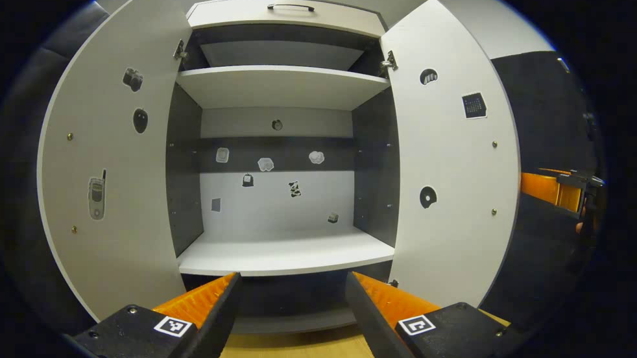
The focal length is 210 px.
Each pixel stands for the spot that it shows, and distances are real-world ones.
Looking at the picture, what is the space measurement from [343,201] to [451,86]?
50.1 cm

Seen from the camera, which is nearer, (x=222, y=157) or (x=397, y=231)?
(x=397, y=231)

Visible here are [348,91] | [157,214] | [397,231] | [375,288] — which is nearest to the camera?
[375,288]

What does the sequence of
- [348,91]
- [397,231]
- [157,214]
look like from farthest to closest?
[348,91] > [397,231] > [157,214]

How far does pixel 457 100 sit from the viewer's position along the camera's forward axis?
0.244m

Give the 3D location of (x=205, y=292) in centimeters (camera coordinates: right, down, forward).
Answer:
(-6.6, 7.8, 9.3)

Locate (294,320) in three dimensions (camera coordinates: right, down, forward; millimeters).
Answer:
(-44, 367, 370)

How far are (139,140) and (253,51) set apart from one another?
47.7 centimetres

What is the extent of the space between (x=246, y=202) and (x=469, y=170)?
566mm

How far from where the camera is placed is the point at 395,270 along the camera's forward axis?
1.255 feet

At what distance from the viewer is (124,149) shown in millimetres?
171

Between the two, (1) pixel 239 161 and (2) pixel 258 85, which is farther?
(1) pixel 239 161

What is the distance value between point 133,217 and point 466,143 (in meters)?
0.472

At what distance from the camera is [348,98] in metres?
0.550

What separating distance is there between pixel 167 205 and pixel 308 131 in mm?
471

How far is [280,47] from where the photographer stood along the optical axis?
0.484 metres

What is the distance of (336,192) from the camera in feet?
2.154

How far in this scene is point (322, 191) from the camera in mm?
645

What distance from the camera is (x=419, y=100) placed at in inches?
13.18

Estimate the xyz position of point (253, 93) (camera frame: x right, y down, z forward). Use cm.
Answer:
(-16.3, -25.9, 48.3)

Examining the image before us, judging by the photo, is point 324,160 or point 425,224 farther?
point 324,160

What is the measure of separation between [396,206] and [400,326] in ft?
1.269

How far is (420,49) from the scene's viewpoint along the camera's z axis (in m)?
0.294
